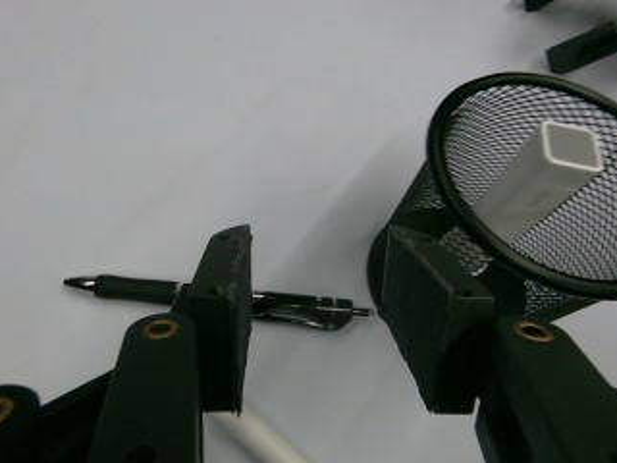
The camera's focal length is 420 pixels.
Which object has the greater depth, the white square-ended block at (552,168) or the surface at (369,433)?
The surface at (369,433), by depth.

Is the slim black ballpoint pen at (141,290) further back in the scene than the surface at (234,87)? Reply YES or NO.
NO

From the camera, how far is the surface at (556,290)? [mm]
About 123mm from the camera.

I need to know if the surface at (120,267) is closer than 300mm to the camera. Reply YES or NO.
YES

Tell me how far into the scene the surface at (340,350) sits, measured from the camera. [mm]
The camera is 202mm from the surface at (340,350).

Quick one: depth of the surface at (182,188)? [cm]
23.3cm.

